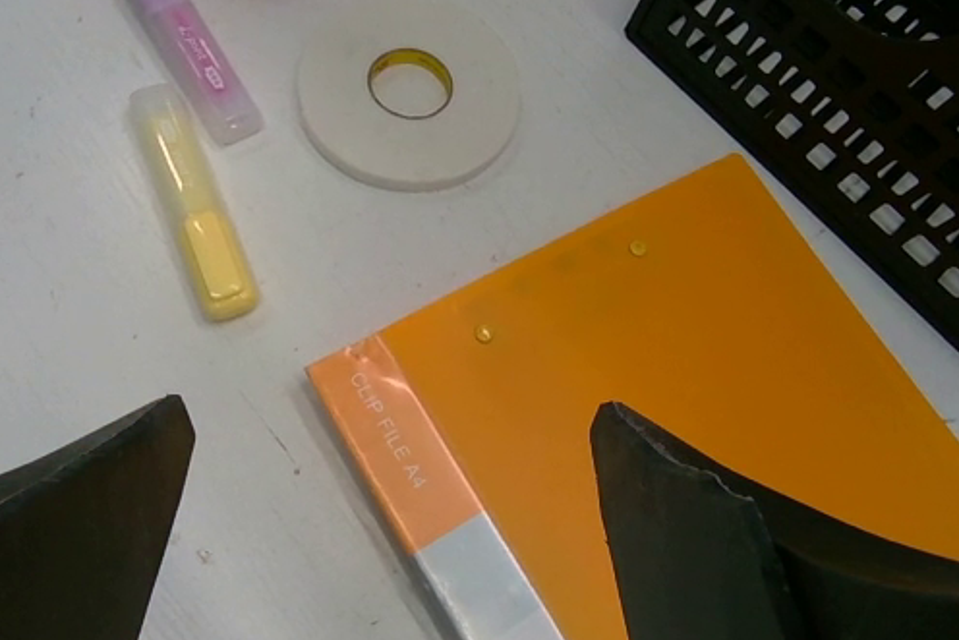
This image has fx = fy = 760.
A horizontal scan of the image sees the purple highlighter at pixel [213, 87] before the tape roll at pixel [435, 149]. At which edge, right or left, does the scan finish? Right
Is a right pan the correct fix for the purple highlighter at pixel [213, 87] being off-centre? No
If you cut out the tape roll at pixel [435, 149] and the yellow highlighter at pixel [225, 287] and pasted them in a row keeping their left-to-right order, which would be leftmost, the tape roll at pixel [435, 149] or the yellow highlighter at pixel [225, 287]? The yellow highlighter
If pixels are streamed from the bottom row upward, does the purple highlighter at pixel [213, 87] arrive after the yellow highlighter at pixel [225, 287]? Yes
